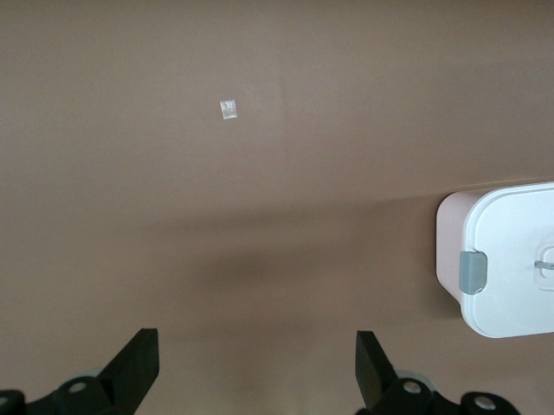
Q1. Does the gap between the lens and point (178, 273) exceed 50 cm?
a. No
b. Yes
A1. b

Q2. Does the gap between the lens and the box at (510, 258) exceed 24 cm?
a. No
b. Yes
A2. b

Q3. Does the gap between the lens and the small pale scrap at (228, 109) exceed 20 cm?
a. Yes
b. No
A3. a

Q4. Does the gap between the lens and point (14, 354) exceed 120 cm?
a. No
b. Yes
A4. a

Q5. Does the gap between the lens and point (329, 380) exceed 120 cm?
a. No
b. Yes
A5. a

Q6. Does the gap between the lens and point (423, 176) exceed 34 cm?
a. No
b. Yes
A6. b

